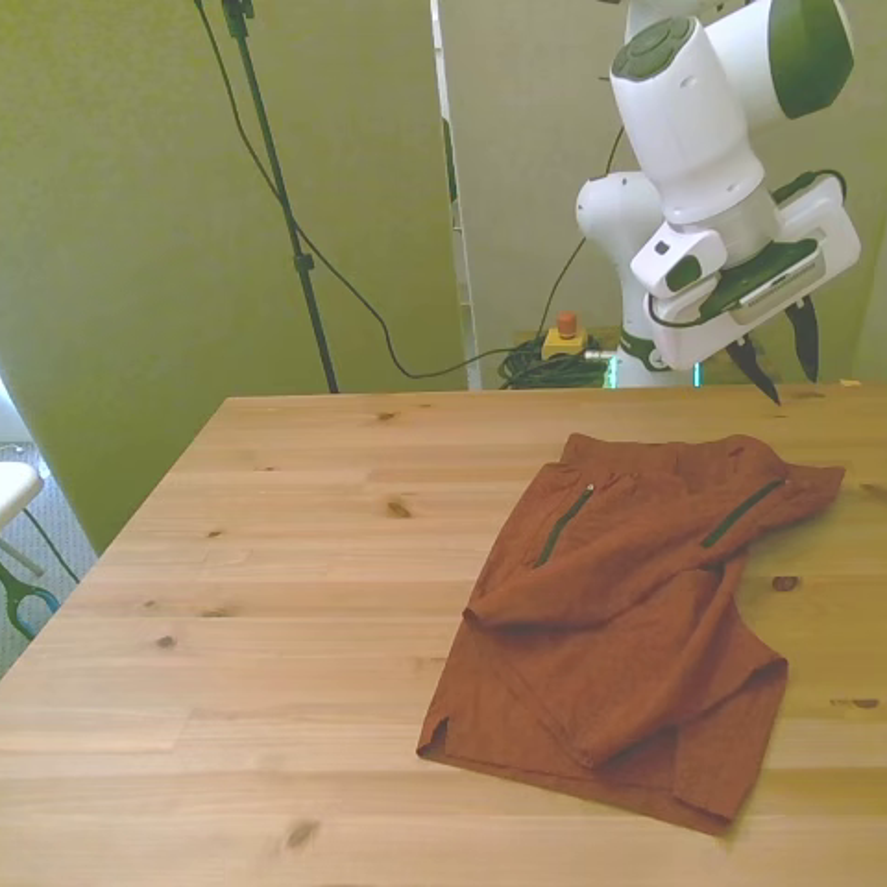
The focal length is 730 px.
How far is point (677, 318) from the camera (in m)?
0.633
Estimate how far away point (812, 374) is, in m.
0.707
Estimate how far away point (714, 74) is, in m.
0.526
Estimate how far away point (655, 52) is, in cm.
52.3
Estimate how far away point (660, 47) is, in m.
0.523
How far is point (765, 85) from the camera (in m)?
0.576
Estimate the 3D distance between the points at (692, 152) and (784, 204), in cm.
12.4
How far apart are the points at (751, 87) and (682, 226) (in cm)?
11.8
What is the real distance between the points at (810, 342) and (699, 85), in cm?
27.0
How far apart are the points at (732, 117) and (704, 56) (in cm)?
4.7
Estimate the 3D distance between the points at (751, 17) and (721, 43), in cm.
2.8
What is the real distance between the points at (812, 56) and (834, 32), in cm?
2.4
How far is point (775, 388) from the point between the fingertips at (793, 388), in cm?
3.1
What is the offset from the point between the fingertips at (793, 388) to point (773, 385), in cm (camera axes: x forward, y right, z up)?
-2.1, -2.7, 0.2
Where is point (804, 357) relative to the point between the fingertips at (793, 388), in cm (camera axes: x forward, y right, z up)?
-2.7, 0.2, 2.8
